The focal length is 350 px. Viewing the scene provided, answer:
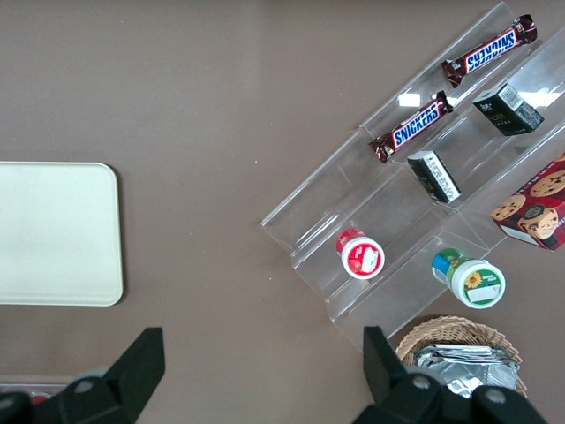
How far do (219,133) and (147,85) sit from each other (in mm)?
140

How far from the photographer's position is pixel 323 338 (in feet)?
2.080

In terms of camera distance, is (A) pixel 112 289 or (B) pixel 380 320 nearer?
(B) pixel 380 320

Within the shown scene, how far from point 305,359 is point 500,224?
39.7 cm

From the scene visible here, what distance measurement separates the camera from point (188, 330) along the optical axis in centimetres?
64.0

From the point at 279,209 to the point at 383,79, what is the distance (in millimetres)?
272

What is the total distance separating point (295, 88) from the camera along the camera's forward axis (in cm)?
57.5

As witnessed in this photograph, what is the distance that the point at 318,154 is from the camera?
0.590m

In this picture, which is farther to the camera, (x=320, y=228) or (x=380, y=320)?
(x=320, y=228)

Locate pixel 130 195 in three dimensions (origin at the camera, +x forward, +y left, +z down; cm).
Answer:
(60.6, 27.2, -2.4)

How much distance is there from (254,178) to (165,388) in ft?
1.405

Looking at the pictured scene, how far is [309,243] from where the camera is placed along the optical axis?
1.963ft

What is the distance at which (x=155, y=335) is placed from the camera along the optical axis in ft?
0.438

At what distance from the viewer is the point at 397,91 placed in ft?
1.877

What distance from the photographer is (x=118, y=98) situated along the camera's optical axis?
1.919 ft

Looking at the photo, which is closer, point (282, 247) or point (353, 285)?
point (353, 285)

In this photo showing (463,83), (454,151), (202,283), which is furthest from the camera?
(202,283)

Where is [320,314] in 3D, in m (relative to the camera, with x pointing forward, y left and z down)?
(0.628, -0.058, 0.189)

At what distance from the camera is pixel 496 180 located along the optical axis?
1.642 feet

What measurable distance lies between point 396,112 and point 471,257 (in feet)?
0.894

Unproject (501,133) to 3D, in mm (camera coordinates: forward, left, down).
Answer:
(548, -332, -117)

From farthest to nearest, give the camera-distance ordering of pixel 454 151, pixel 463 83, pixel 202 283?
pixel 202 283 → pixel 454 151 → pixel 463 83

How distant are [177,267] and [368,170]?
0.373m
